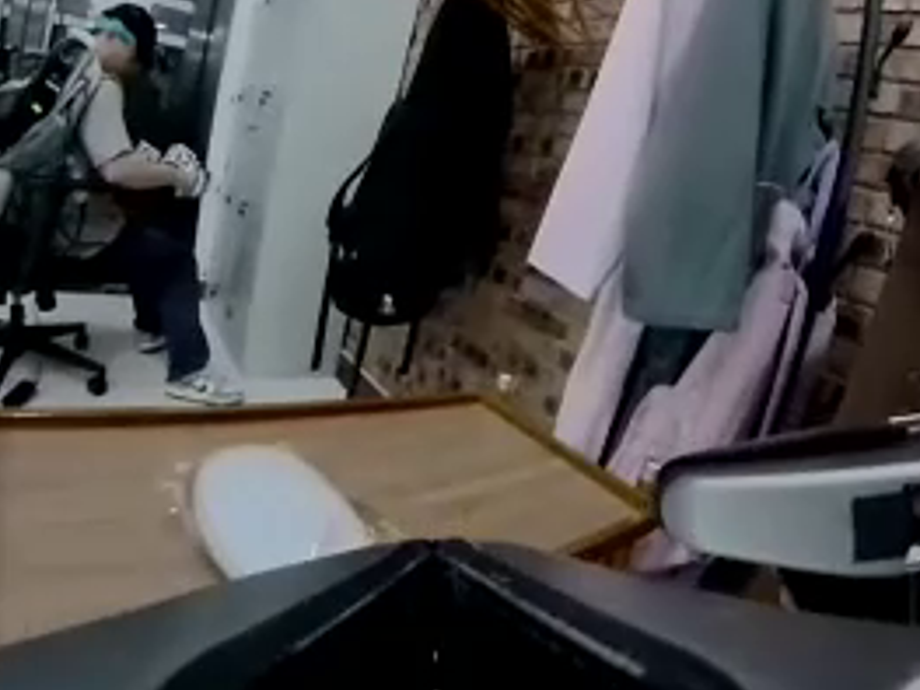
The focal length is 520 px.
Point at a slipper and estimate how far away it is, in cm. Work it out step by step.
Pixel: (281, 506)
Opposite edges: (190, 524), (333, 487)
Apparent span = sqrt((333 - 190)^2 + (524 - 487)^2) = 148 px
True span: about 10.6 cm
Distance = focal length * true span / apparent span = 520 * 10.6 / 148 = 37.2 cm
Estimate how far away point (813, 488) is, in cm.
12.1
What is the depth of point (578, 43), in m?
1.220
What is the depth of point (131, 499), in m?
0.354
